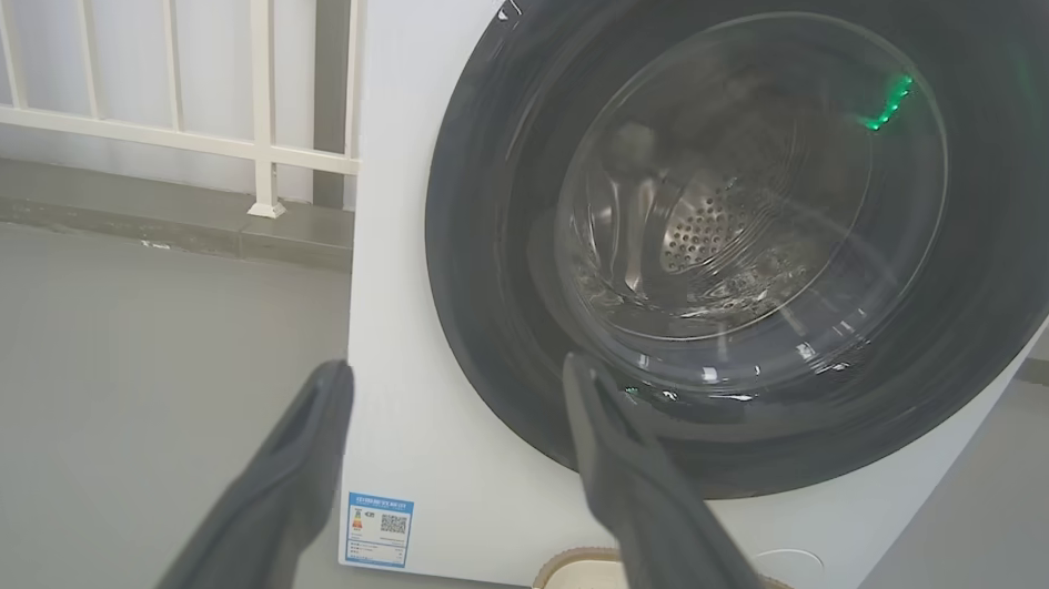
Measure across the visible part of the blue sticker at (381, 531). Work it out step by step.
Real span: about 6.4 cm
Edge pixels: (346, 526), (409, 535)
Apparent span = sqrt((409 - 346)^2 + (535 - 526)^2) = 64 px
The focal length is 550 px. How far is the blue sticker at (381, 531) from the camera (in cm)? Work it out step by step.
Depth = focal length * real span / apparent span = 550 * 6.4 / 64 = 55.0 cm
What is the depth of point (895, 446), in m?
0.443
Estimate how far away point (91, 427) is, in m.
0.691
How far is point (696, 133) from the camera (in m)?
0.412
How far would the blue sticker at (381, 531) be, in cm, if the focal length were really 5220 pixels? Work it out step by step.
Depth = focal length * real span / apparent span = 5220 * 6.4 / 64 = 522.0 cm
